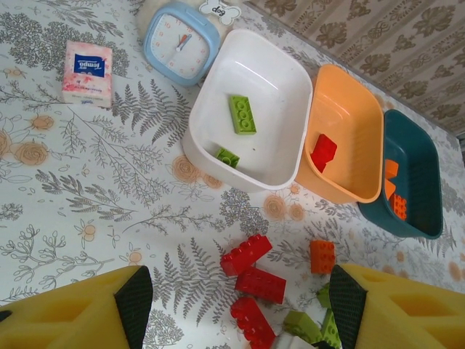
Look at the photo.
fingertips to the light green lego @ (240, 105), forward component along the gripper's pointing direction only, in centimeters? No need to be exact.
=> 38
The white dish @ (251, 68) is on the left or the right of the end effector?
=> right
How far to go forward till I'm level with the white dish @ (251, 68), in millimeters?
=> 446
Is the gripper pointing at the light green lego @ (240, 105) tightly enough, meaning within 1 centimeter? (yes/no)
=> No
